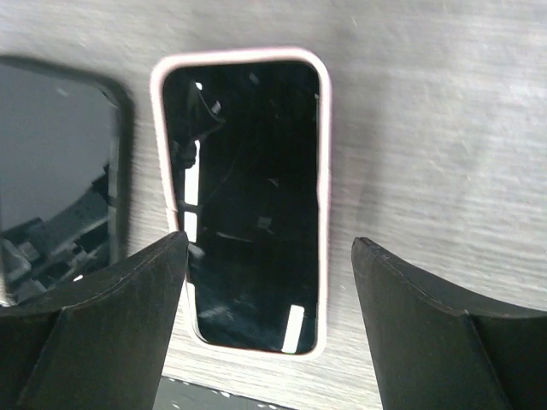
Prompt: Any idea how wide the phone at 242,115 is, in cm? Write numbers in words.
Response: eight centimetres

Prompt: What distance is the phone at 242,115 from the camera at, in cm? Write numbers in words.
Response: fifteen centimetres

